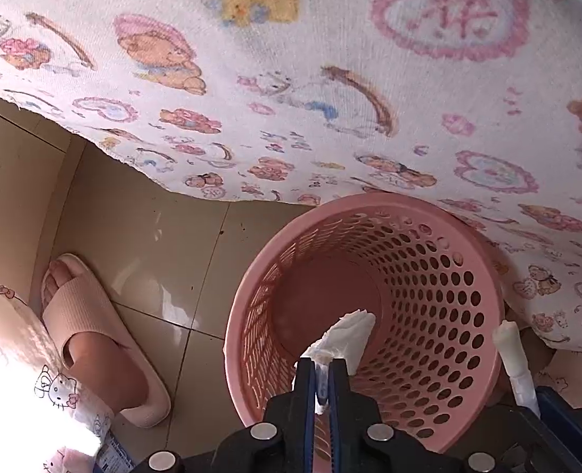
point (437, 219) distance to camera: 242 mm
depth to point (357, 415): 82 mm
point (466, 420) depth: 231 mm
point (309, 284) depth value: 439 mm
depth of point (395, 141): 104 mm
